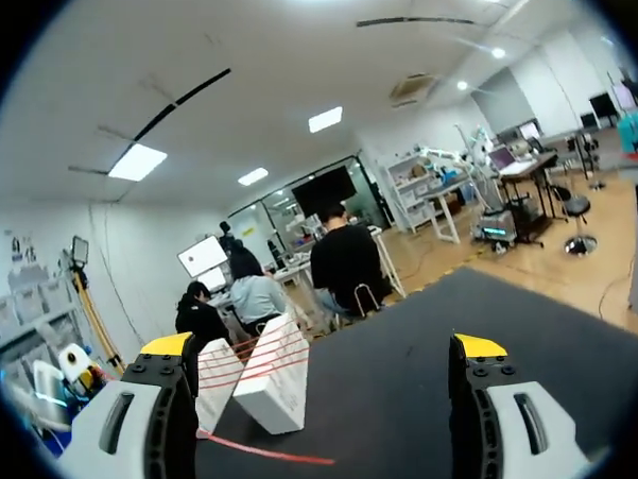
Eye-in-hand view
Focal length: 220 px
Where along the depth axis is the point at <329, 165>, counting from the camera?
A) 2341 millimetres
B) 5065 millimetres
B) 5065 millimetres
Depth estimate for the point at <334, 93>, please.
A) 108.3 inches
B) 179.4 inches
A) 108.3 inches
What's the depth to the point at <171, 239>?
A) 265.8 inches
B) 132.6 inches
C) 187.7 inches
B) 132.6 inches
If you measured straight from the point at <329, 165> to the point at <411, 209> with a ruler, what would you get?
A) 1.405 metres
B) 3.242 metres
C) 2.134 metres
C) 2.134 metres
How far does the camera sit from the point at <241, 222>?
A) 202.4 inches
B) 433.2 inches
A) 202.4 inches
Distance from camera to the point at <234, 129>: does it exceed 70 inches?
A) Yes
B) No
A) Yes
